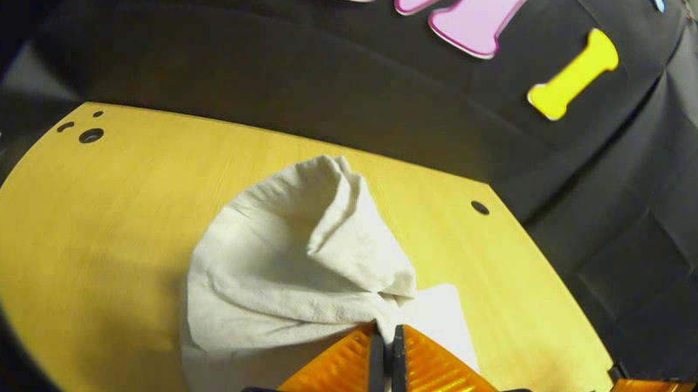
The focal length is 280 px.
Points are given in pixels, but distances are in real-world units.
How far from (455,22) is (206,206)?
47.0cm

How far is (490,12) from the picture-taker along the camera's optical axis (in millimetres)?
298

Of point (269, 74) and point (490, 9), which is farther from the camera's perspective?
point (269, 74)

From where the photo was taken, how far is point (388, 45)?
1.231ft

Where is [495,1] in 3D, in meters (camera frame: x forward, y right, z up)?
(0.278, 0.204, 0.344)

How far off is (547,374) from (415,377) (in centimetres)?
40.8

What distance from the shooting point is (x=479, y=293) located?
1.272 feet

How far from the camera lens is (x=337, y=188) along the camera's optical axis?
0.158m

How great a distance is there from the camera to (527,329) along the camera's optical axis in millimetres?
344

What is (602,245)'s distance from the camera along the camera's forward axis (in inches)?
20.04

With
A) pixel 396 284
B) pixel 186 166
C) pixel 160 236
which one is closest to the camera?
pixel 396 284

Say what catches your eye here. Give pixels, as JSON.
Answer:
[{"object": "wrinkled black cloth wall", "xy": [668, 215]}]

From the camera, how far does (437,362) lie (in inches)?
3.33

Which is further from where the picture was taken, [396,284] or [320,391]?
[396,284]

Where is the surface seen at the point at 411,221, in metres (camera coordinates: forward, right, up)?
(0.484, 0.112, -0.052)

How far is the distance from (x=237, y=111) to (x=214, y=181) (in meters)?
0.182

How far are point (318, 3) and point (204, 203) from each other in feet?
1.162

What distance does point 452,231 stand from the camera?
1.680ft
